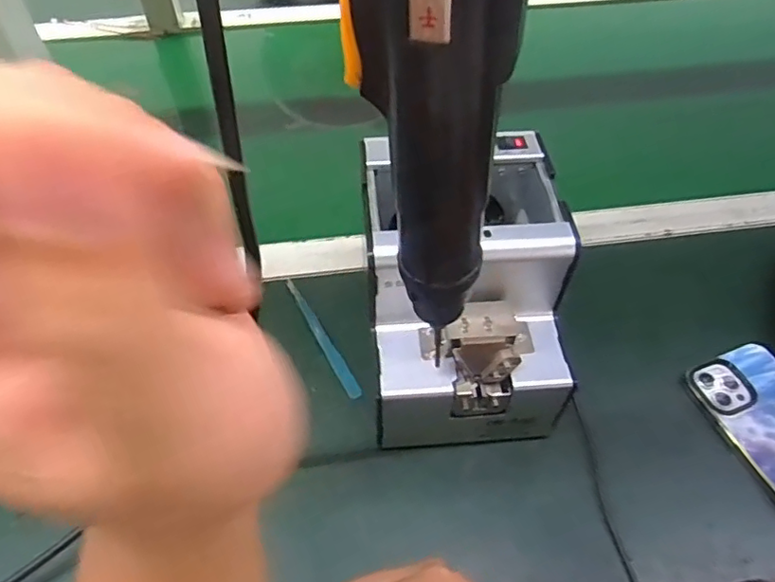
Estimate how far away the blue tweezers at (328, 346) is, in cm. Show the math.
Edges: (288, 279), (357, 398)
Actual size across the line of sight ≈ 11.3 cm
Apparent size = sqrt((357 - 288)^2 + (398 - 279)^2) = 138 px
Focal length ≈ 580 px
Depth = focal length * actual size / apparent size = 580 * 11.3 / 138 = 47.5 cm
